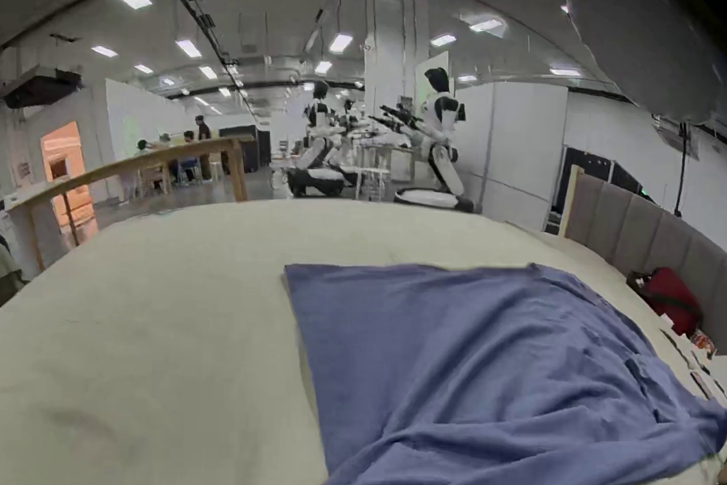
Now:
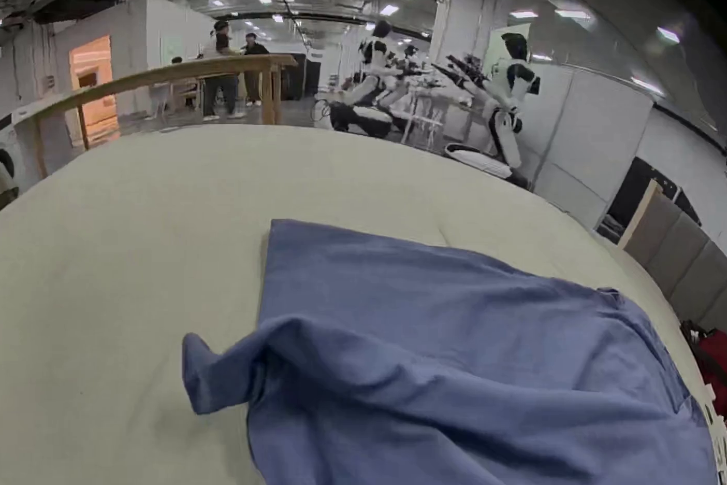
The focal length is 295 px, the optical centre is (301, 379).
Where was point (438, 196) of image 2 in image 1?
[387, 235]
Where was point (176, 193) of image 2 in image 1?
[206, 258]
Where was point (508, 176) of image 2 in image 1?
[455, 205]
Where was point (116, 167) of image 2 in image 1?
[136, 243]
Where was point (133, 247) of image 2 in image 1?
[195, 289]
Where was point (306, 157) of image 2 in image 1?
[288, 224]
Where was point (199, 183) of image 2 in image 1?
[219, 250]
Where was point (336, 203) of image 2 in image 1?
[319, 253]
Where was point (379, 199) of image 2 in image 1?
[347, 245]
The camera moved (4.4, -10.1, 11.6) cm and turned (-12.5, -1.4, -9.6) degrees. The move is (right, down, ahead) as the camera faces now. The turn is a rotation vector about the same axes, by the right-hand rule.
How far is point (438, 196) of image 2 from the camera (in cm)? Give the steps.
In image 1: (387, 235)
Lens distortion: too large to triangulate
Estimated depth ~ 35.8 cm
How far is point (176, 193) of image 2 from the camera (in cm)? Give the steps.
In image 1: (206, 258)
Lens distortion: too large to triangulate
Estimated depth ~ 29.5 cm
